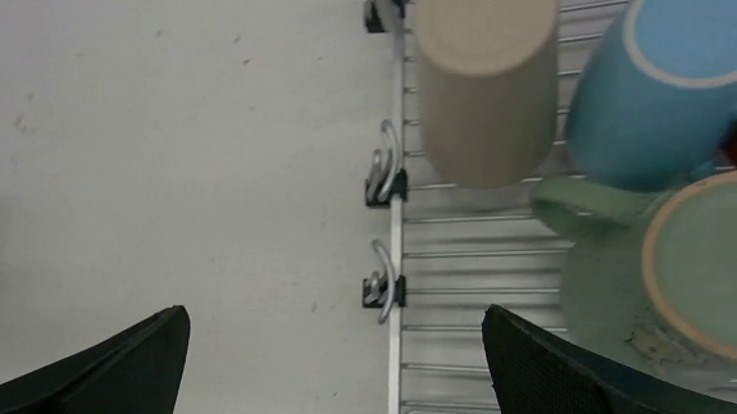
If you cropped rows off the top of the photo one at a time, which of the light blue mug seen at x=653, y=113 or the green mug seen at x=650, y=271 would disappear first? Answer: The light blue mug
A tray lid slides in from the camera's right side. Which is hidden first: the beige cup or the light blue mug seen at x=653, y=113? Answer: The light blue mug
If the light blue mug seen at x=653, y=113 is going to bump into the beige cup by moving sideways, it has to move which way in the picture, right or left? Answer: Left
